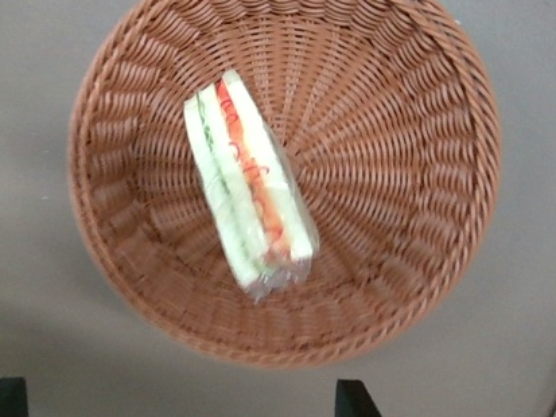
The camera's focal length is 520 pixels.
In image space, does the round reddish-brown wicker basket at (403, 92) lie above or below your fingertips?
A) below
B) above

B)

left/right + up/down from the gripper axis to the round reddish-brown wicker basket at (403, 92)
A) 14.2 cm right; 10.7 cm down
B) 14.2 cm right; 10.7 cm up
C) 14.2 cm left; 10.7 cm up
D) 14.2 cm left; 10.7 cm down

B)

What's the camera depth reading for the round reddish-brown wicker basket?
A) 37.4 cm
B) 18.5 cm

A)

